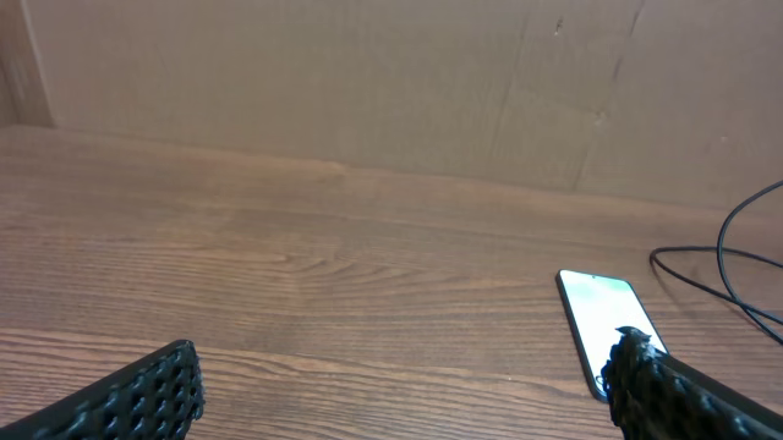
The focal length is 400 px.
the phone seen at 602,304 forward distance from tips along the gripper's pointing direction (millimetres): 236
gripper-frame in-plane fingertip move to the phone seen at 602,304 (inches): right: 8.0, down: 6.6
